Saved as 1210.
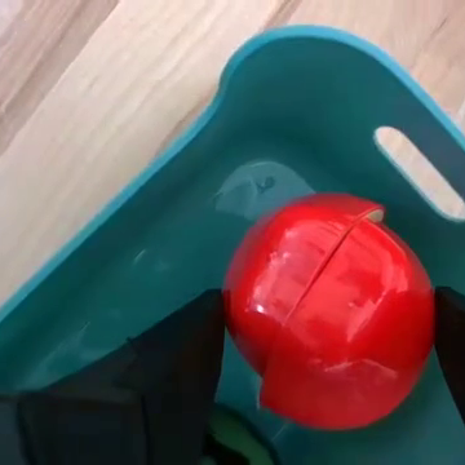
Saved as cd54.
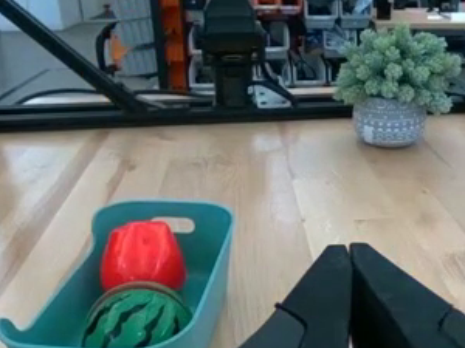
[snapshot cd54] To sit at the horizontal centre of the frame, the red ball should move right.
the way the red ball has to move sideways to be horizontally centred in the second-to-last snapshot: left.
